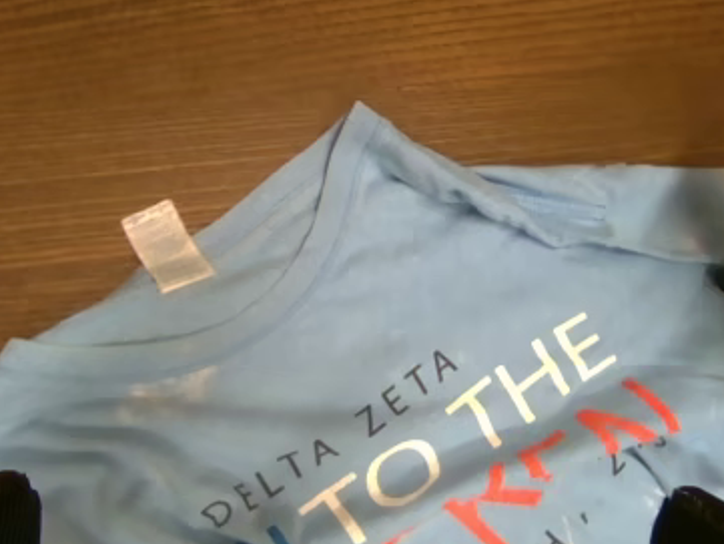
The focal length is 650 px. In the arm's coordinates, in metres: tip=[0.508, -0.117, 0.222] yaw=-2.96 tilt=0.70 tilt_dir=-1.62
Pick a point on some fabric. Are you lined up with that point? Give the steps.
Fabric: pixel (359, 440)
Spot straight below the gripper: (256, 452)
Offset right in the image ~ 0.050 m
Offset up in the image ~ 0.006 m
Image right, in the arm's axes = (cos(yaw), sin(yaw)) = (cos(-2.96), sin(-2.96)) = (-0.984, -0.181)
Image up, in the arm's axes = (-sin(yaw), cos(yaw)) = (0.181, -0.984)
Move = offset right * image right + offset up * image up = 0.050 * (-0.984, -0.181) + 0.006 * (0.181, -0.984) = (-0.048, -0.015) m
Target = tip + move = (0.508, -0.117) + (-0.048, -0.015) = (0.460, -0.132) m
Length of the move = sqrt((-0.048)**2 + (-0.015)**2) = 0.050 m
Lined up (within 0.02 m)? 0.050 >= 0.02, so no
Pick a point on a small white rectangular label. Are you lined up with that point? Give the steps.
Small white rectangular label: pixel (177, 265)
Spot straight below the gripper: (256, 452)
Offset right in the image ~ -0.043 m
Offset up in the image ~ 0.089 m
Image right, in the arm's axes = (cos(yaw), sin(yaw)) = (cos(-2.96), sin(-2.96)) = (-0.984, -0.181)
Image up, in the arm's axes = (-sin(yaw), cos(yaw)) = (0.181, -0.984)
Move = offset right * image right + offset up * image up = -0.043 * (-0.984, -0.181) + 0.089 * (0.181, -0.984) = (0.058, -0.080) m
Target = tip + move = (0.508, -0.117) + (0.058, -0.080) = (0.566, -0.197) m
Length of the move = sqrt(0.058**2 + (-0.080)**2) = 0.099 m
Lined up (within 0.02 m)? 0.099 >= 0.02, so no
